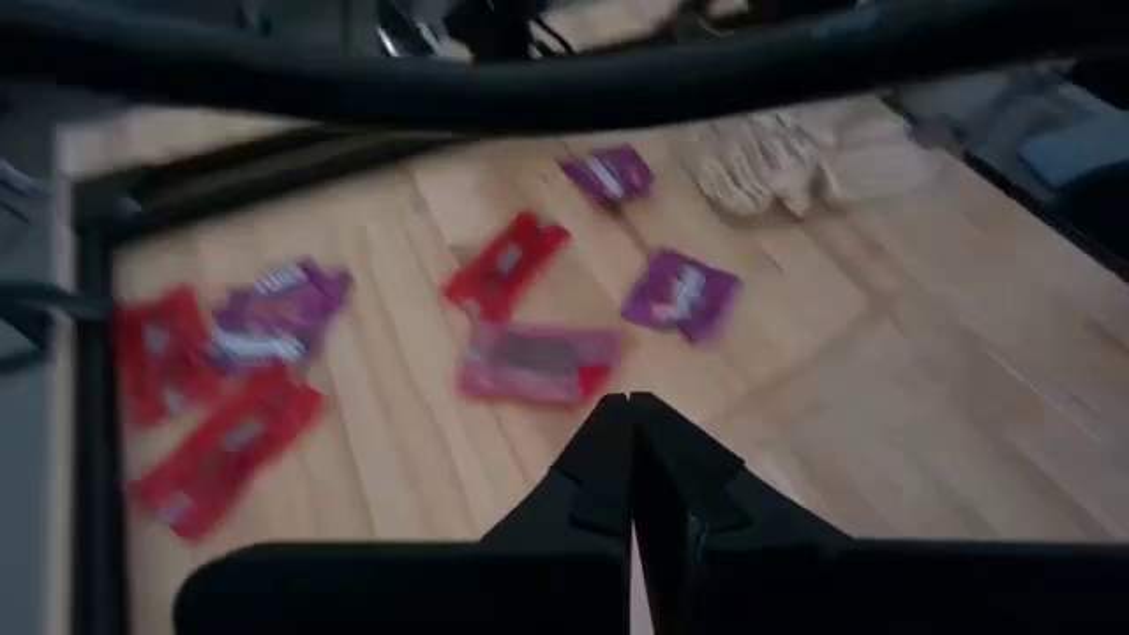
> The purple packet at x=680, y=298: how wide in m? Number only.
0.072
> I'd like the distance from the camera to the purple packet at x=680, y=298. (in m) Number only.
0.432
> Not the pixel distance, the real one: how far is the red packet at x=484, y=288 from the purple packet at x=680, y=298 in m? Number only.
0.148
